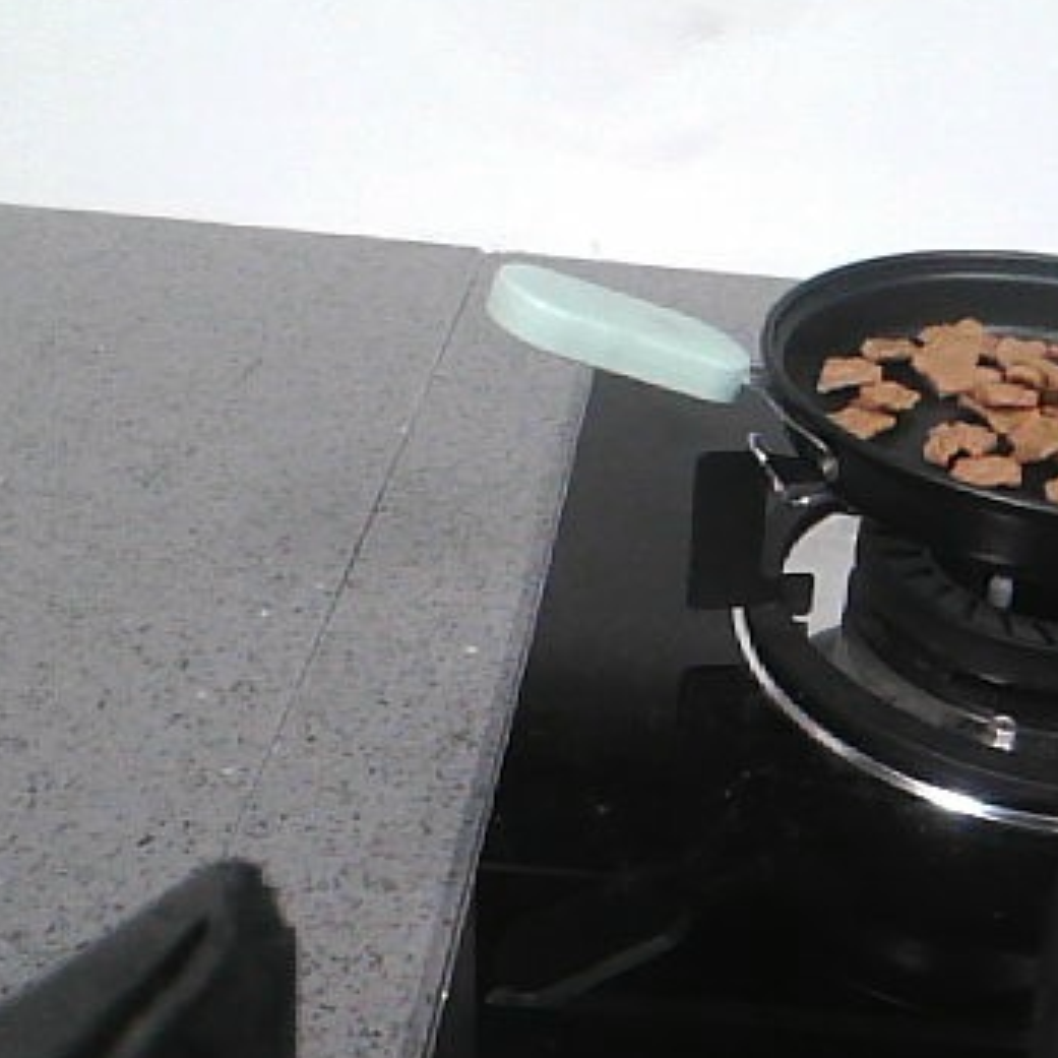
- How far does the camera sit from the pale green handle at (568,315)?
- 33 centimeters
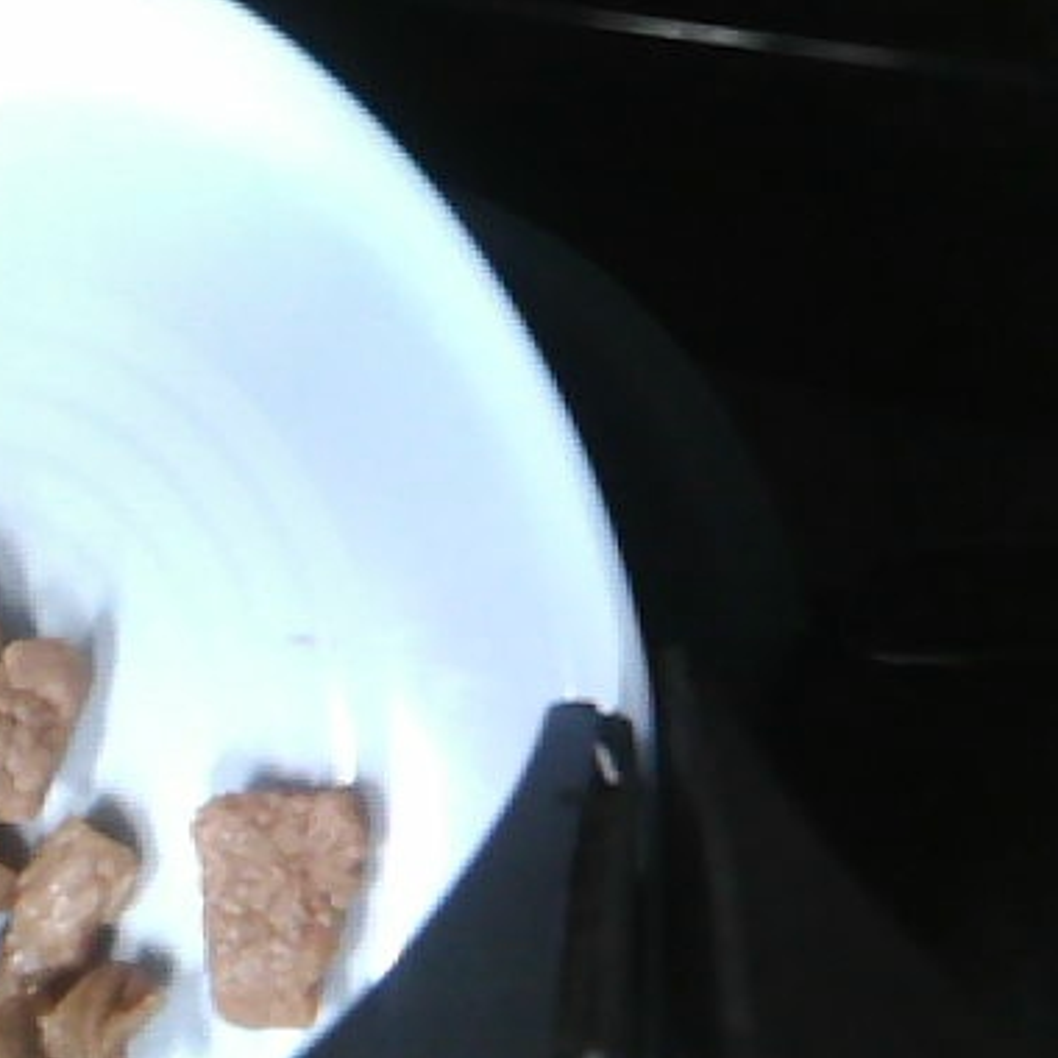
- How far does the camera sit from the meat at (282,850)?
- 14 centimeters
